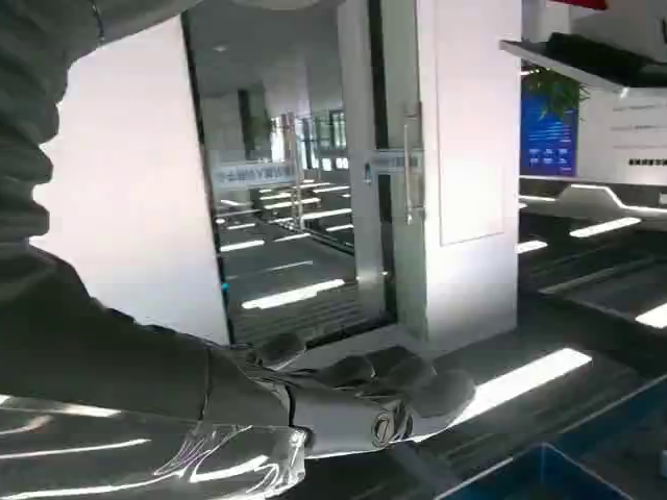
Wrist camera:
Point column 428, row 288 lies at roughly 3.3m from the camera.
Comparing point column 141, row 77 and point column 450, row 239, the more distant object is point column 450, row 239.
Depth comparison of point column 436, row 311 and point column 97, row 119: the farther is point column 436, row 311.
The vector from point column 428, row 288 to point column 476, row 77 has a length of 1.5m.
